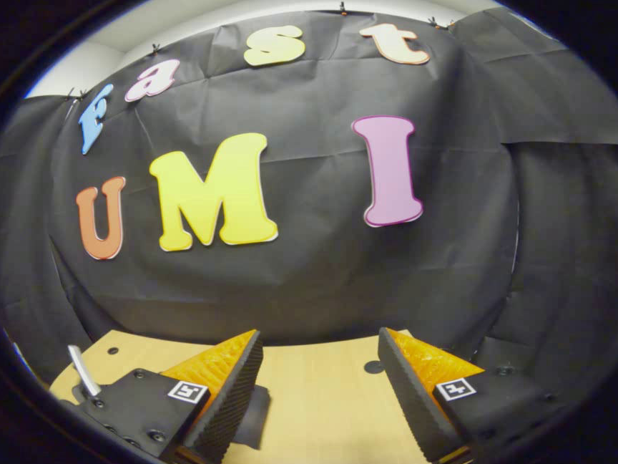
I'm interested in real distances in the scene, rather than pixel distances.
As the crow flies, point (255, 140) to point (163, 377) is 601 millimetres.
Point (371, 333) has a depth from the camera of 656 millimetres.
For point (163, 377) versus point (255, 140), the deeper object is point (255, 140).
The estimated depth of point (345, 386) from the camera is 427 millimetres.
